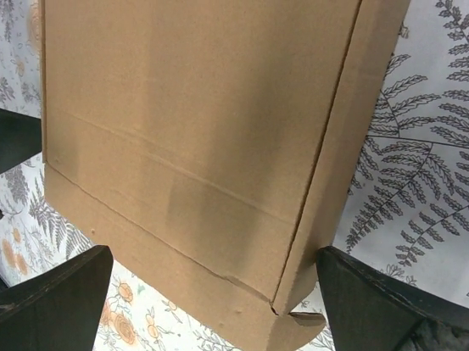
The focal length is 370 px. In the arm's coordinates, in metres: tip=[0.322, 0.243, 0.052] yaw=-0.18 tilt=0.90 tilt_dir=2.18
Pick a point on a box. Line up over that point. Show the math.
Box: pixel (210, 95)
Spot straight below the gripper: (232, 244)
Offset right in the picture ≈ -0.012 m
Offset up in the picture ≈ 0.061 m
Picture right, in the arm's axes = (cos(yaw), sin(yaw)) = (cos(-0.18), sin(-0.18)) = (0.984, -0.179)
Picture up, in the arm's axes = (-sin(yaw), cos(yaw)) = (0.179, 0.984)
Move = offset right × picture right + offset up × picture up = -0.012 × (0.984, -0.179) + 0.061 × (0.179, 0.984) = (-0.001, 0.062) m
Target = tip + move = (0.322, 0.243) + (-0.001, 0.062) = (0.321, 0.305) m
Distance to move = √((-0.001)² + 0.062²) = 0.062 m
Lined up already (within 0.02 m)? 0.062 ≥ 0.02, so no
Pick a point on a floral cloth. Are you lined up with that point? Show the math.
Floral cloth: pixel (458, 218)
Spot straight below the gripper: (232, 244)
Offset right in the picture ≈ 0.075 m
Offset up in the picture ≈ 0.018 m
Picture right, in the arm's axes = (cos(yaw), sin(yaw)) = (cos(-0.18), sin(-0.18)) = (0.984, -0.179)
Picture up, in the arm's axes = (-sin(yaw), cos(yaw)) = (0.179, 0.984)
Move = offset right × picture right + offset up × picture up = 0.075 × (0.984, -0.179) + 0.018 × (0.179, 0.984) = (0.077, 0.004) m
Target = tip + move = (0.322, 0.243) + (0.077, 0.004) = (0.399, 0.247) m
Distance to move = √(0.077² + 0.004²) = 0.077 m
Lined up (within 0.02 m)? 0.077 ≥ 0.02, so no
